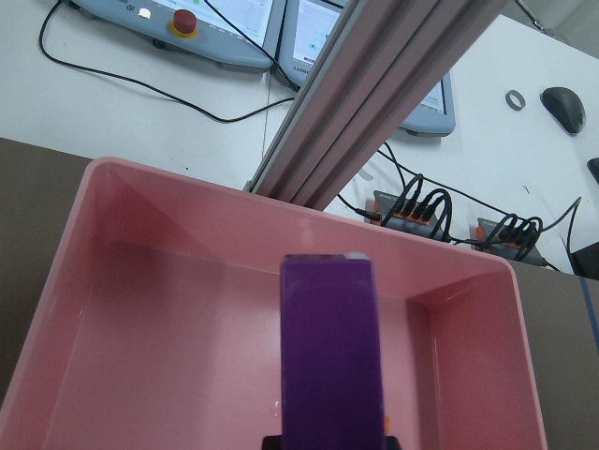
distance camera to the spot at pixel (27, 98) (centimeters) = 48.7
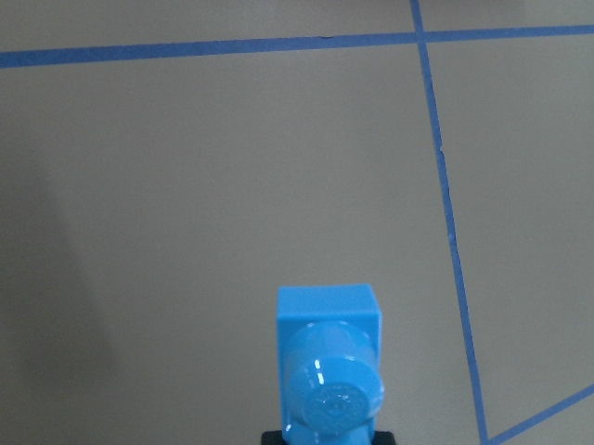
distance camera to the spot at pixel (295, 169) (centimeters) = 34.6
